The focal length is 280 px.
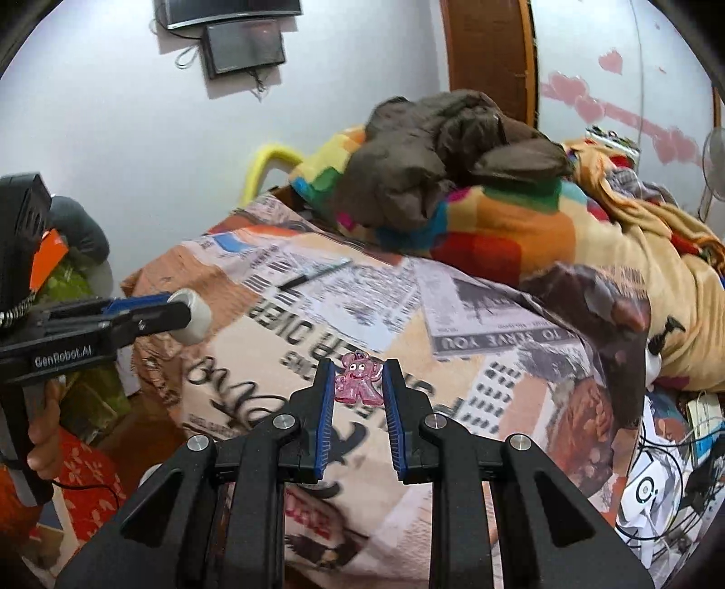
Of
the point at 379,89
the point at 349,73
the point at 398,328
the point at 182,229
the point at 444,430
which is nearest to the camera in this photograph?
the point at 444,430

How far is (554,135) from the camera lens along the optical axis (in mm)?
1275

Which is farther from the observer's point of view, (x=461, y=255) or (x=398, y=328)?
(x=461, y=255)

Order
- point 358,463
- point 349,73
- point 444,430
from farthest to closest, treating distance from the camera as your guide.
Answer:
point 349,73 → point 358,463 → point 444,430

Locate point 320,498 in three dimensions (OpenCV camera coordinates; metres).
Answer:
(-0.033, 0.190, 0.218)

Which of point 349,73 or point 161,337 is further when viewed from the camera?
point 349,73

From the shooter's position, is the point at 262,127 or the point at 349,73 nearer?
the point at 262,127

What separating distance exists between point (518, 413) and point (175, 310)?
1.039ft

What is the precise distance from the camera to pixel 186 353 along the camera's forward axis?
386 mm

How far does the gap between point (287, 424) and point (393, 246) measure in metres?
0.524

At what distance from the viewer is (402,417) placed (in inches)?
3.14

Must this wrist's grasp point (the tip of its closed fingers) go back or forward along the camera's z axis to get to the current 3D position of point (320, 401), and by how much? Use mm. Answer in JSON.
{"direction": "back", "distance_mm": 42}

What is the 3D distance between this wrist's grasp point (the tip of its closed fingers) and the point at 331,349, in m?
0.217

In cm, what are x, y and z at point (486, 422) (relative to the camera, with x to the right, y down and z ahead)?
(13.4, 12.4, 24.2)

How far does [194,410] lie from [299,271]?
0.287 m

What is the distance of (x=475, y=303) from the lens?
360 mm

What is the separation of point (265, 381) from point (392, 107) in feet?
2.310

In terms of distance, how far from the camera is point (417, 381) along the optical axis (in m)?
0.292

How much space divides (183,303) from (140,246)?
120.6cm

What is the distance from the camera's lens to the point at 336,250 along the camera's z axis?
0.506 metres

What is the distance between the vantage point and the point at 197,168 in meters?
1.034

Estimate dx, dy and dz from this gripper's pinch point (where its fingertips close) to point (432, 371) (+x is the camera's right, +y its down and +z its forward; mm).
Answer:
(86, 43, 168)

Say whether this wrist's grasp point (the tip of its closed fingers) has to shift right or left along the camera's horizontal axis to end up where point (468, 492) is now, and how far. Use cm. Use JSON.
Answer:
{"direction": "right", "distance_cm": 2.4}

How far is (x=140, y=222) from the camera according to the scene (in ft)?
3.044

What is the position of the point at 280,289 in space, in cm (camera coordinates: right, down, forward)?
(-12.0, -1.8, 44.6)

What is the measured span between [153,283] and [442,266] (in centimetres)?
55.8

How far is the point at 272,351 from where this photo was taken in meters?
0.351
